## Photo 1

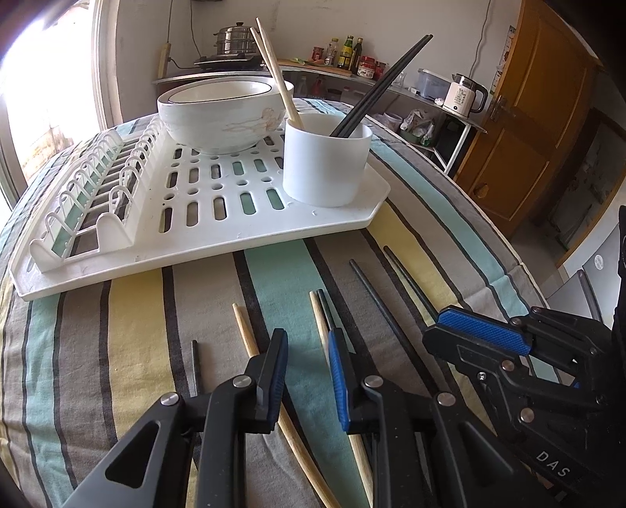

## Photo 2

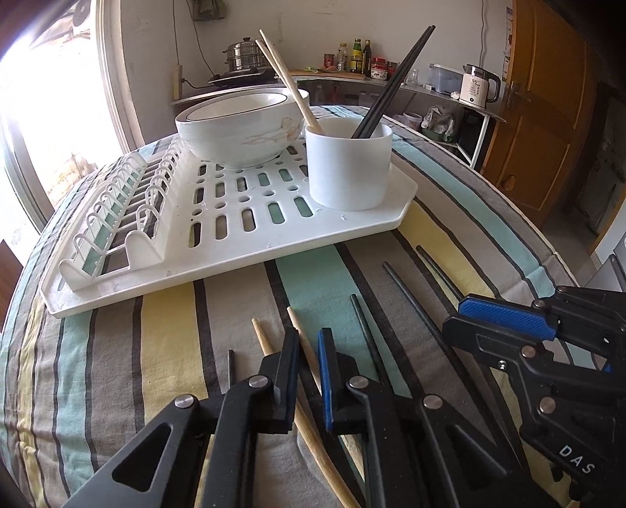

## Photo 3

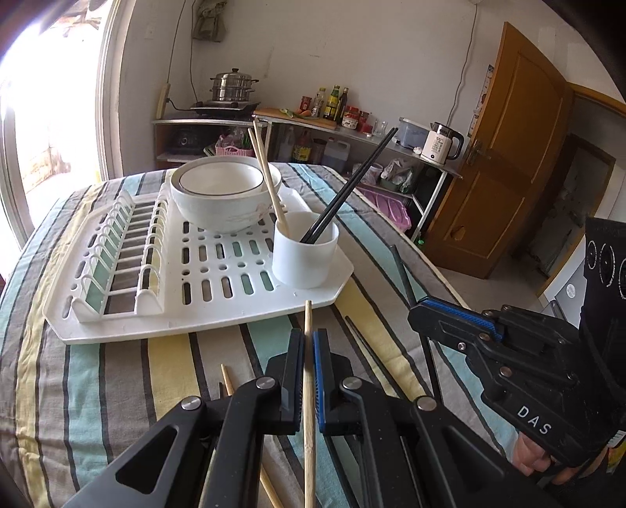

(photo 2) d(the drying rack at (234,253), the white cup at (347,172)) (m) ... 0.098
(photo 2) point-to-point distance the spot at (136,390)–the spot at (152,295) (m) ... 0.070
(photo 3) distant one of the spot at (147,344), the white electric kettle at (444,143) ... white electric kettle at (444,143)
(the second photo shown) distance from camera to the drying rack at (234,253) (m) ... 0.160
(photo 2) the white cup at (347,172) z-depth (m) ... 0.158
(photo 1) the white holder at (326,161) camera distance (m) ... 0.154
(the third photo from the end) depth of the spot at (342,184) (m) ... 0.174
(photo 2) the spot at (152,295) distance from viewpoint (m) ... 0.147
